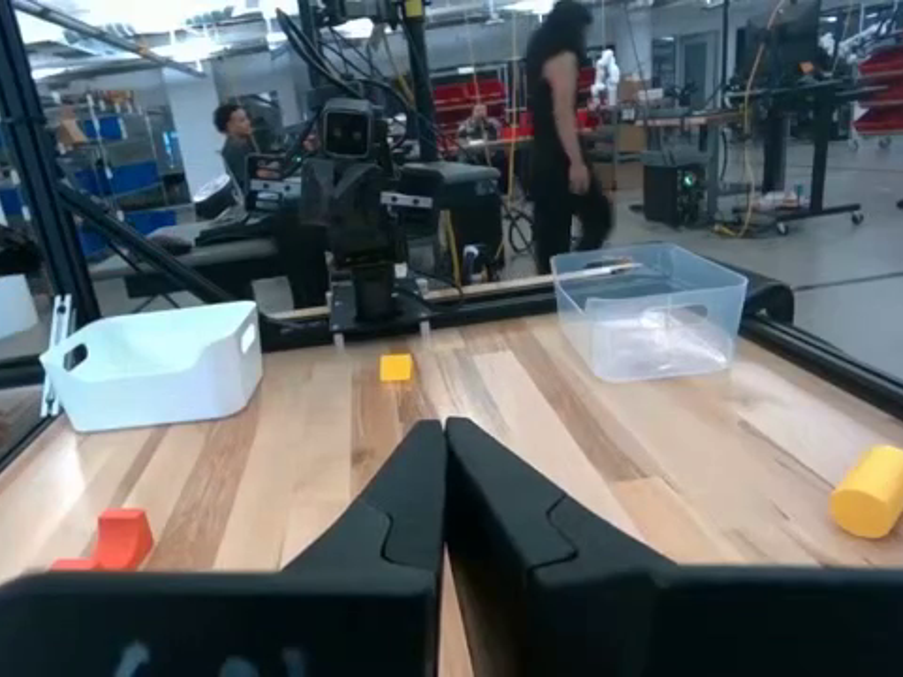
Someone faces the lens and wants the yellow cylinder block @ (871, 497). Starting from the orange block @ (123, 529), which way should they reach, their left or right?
left
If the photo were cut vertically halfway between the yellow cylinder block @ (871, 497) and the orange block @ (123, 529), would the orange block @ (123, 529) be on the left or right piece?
left
